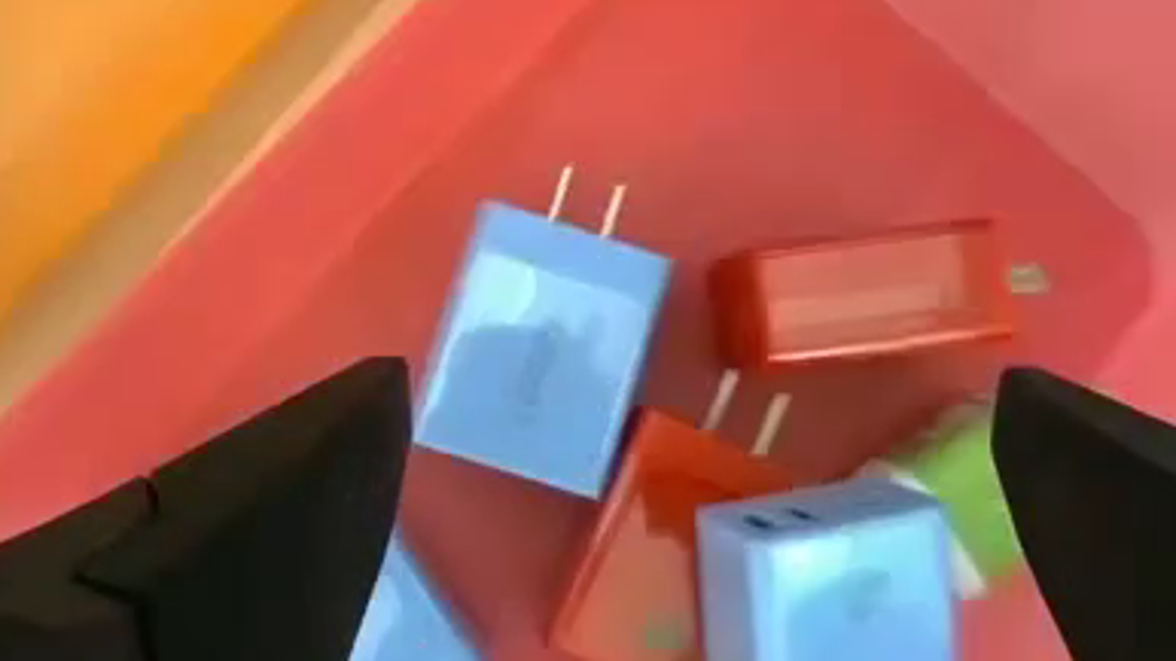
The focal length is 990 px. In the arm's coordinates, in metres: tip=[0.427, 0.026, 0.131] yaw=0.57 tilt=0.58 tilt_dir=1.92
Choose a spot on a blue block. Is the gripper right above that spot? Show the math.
Blue block: pixel (546, 345)
Spot straight below the gripper: (583, 423)
Offset right in the image ≈ -0.009 m
Offset up in the image ≈ 0.016 m
Image right, in the arm's axes = (cos(yaw), sin(yaw)) = (cos(0.57), sin(0.57)) = (0.842, 0.540)
Image up, in the arm's axes = (-sin(yaw), cos(yaw)) = (-0.540, 0.842)
Move = offset right * image right + offset up * image up = -0.009 * (0.842, 0.540) + 0.016 * (-0.540, 0.842) = (-0.016, 0.009) m
New position = tip + move = (0.427, 0.026) + (-0.016, 0.009) = (0.411, 0.035) m
Distance to move = sqrt((-0.016)^2 + 0.009^2) = 0.018 m
Lined up (within 0.02 m)? 0.018 < 0.02, so yes
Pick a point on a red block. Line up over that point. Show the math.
Red block: pixel (644, 543)
Spot straight below the gripper: (583, 423)
Offset right in the image ≈ 0.013 m
Offset up in the image ≈ -0.025 m
Image right, in the arm's axes = (cos(yaw), sin(yaw)) = (cos(0.57), sin(0.57)) = (0.842, 0.540)
Image up, in the arm's axes = (-sin(yaw), cos(yaw)) = (-0.540, 0.842)
Move = offset right * image right + offset up * image up = 0.013 * (0.842, 0.540) + (-0.025) * (-0.540, 0.842) = (0.024, -0.014) m
New position = tip + move = (0.427, 0.026) + (0.024, -0.014) = (0.451, 0.012) m
Distance to move = sqrt(0.024^2 + (-0.014)^2) = 0.028 m
Already lined up (within 0.02 m)? 0.028 >= 0.02, so no
